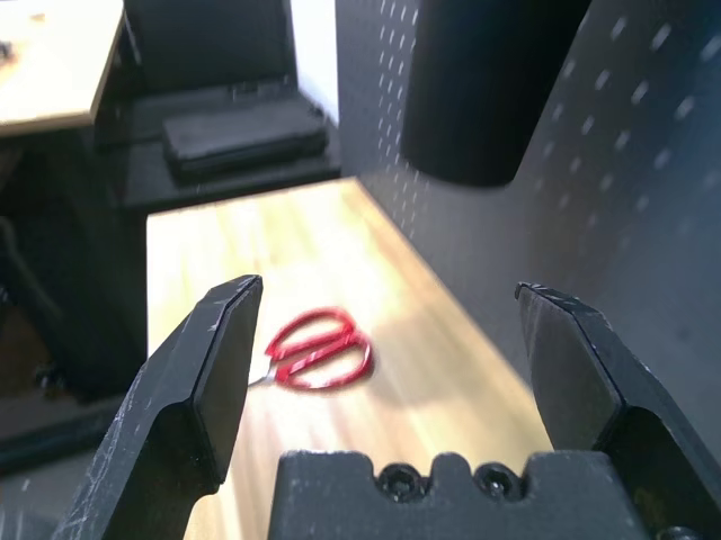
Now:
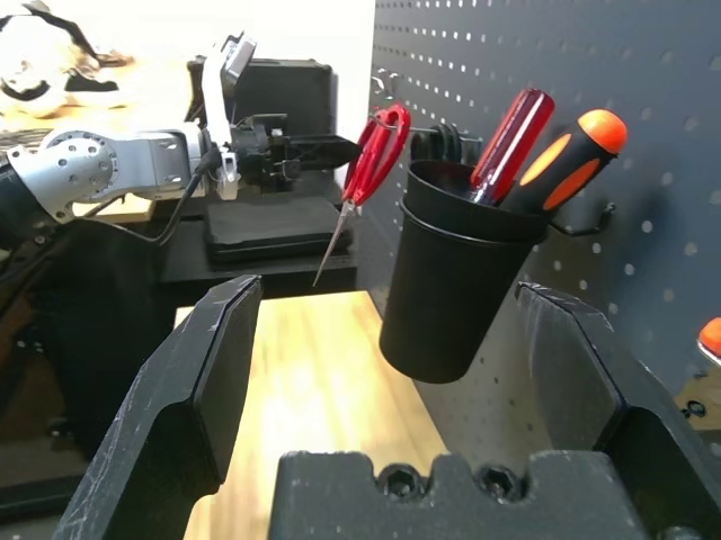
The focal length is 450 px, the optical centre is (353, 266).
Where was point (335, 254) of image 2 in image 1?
[312, 157]
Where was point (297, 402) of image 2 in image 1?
[299, 294]
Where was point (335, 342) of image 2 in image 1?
[329, 232]
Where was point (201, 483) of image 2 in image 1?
on the gripper
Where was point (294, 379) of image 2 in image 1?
[291, 273]
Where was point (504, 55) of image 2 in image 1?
out of view
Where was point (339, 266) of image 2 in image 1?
[318, 169]
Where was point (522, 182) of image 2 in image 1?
out of view
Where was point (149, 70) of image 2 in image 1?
out of view
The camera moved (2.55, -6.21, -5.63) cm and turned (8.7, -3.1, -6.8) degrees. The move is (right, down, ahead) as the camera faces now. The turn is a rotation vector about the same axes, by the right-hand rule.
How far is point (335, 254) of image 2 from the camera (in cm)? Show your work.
In image 1: (312, 157)
Lens distortion: small
With the camera's turn undone = (312, 157) rotated by (-8.7, 3.1, 6.8) degrees = (346, 225)
Disparity in y = 225 - 254 = -29 px
Pixels from centre = 225 - 266 = -41 px
Depth = (focal length * move down - pixels from centre * move ahead) / disparity = (450 * (-6.21) - (-41) * (-5.63)) / (-29) = (-2794.5 - 230.83) / (-29) = -3025.33 / (-29) = 104.3 cm
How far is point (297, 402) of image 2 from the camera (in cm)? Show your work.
In image 1: (299, 294)
Lens distortion: small
With the camera's turn undone = (299, 294) rotated by (-8.7, 3.1, 6.8) degrees = (316, 358)
Disparity in y = 358 - 402 = -44 px
Pixels from centre = 358 - 266 = 92 px
Depth = (focal length * move down - pixels from centre * move ahead) / disparity = (450 * (-6.21) - 92 * (-5.63)) / (-44) = (-2794.5 - (-517.96)) / (-44) = -2276.54 / (-44) = 51.7 cm
